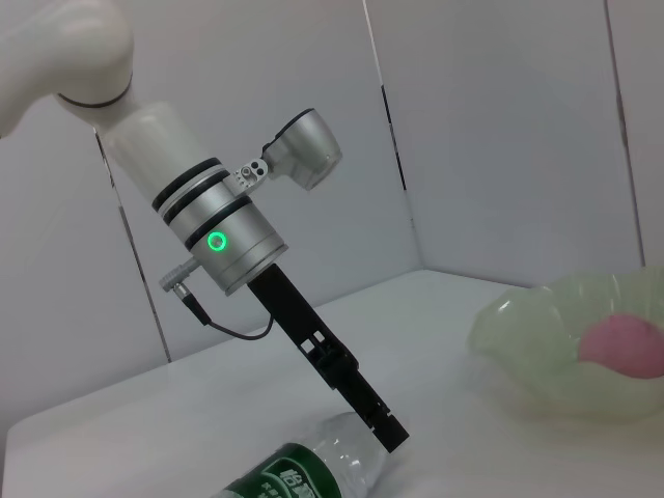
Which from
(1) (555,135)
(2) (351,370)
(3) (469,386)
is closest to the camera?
(2) (351,370)

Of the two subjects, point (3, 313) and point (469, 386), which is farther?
point (3, 313)

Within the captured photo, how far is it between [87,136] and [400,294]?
455 millimetres

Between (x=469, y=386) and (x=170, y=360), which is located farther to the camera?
(x=170, y=360)

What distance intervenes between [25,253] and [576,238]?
2.088 feet

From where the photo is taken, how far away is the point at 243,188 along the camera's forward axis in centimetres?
40.8

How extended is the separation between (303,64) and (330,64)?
4.0cm

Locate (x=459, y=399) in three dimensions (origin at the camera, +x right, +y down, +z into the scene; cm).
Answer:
(10.3, 12.8, 53.8)

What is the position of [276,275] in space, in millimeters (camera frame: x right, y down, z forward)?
(-41, 16, 409)

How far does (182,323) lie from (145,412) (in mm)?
184

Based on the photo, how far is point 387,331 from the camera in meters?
0.749

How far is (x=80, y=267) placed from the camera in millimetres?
785

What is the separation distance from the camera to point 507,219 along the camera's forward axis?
2.546 feet

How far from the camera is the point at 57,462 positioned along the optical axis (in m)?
0.608

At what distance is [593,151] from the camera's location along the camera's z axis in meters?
0.630

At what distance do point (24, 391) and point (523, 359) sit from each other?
0.595 meters

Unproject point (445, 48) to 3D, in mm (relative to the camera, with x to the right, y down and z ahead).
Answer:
(131, -248, 774)

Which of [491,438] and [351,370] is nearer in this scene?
[351,370]

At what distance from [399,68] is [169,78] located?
30.8cm

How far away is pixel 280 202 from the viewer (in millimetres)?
878

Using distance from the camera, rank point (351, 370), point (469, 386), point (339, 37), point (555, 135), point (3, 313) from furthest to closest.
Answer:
point (339, 37), point (3, 313), point (555, 135), point (469, 386), point (351, 370)

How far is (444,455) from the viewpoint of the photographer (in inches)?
18.06

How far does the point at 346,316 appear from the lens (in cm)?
84.1
